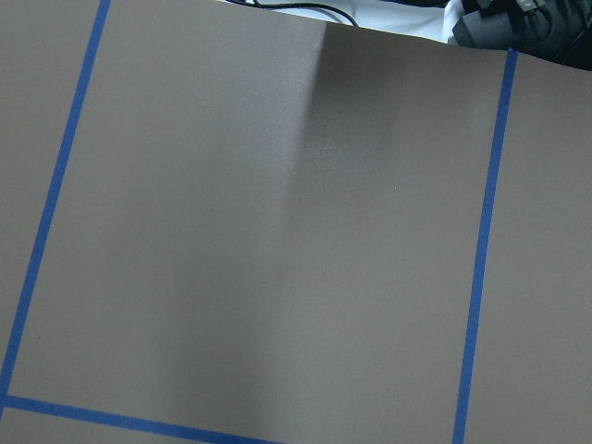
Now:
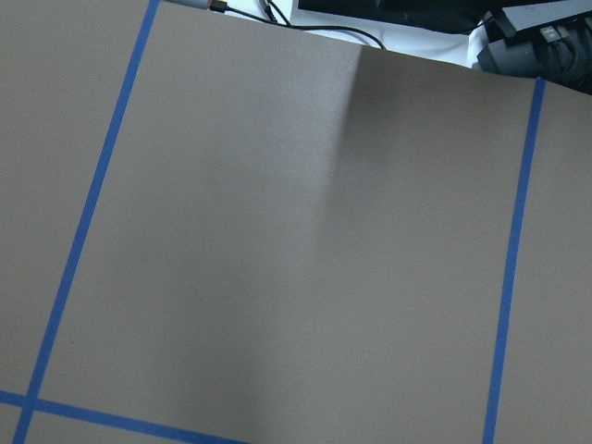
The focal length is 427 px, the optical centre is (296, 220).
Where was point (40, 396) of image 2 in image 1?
[10, 393]
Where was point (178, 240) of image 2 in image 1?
[143, 231]
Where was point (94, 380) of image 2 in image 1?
[64, 374]
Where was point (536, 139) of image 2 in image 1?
[509, 113]
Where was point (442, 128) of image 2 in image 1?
[411, 106]
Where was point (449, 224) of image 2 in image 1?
[419, 204]
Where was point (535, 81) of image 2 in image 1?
[506, 53]
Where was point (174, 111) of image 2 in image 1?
[134, 99]
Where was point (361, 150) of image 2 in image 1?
[328, 132]
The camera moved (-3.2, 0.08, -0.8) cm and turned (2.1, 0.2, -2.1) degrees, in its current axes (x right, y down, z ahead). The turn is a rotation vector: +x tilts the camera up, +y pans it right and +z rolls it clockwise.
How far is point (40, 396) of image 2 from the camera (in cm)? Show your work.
Match in image 1: (10, 393)
Lens distortion: small
With the camera's turn undone = (10, 393) rotated by (-2.1, -0.2, 2.1) degrees = (-3, 401)
Disparity in x = -3 - 40 = -43 px
Pixels from centre = -3 - 296 = -299 px
Depth = (focal length * move right - pixels from centre * move ahead) / disparity = (427 * (-3.2) - (-299) * (-0.8)) / (-43) = (-1366.4 - 239.2) / (-43) = -1605.6 / (-43) = 37.3 cm
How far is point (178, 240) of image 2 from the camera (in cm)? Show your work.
Match in image 1: (143, 231)
Lens distortion: small
With the camera's turn undone = (143, 231) rotated by (-2.1, -0.2, 2.1) degrees = (141, 241)
Disparity in x = 141 - 178 = -37 px
Pixels from centre = 141 - 296 = -155 px
Depth = (focal length * move right - pixels from centre * move ahead) / disparity = (427 * (-3.2) - (-155) * (-0.8)) / (-37) = (-1366.4 - 124) / (-37) = -1490.4 / (-37) = 40.3 cm
